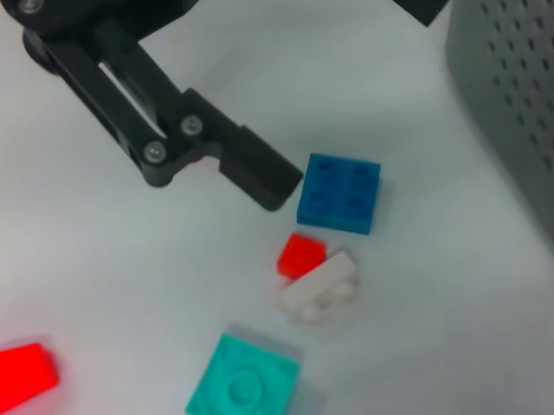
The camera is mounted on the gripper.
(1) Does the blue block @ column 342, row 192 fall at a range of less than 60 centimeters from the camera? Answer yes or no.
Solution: yes
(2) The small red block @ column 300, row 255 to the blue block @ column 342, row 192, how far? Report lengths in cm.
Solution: 3.4
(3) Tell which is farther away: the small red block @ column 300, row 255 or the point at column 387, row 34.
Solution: point at column 387, row 34
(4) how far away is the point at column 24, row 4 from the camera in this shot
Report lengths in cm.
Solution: 15.4
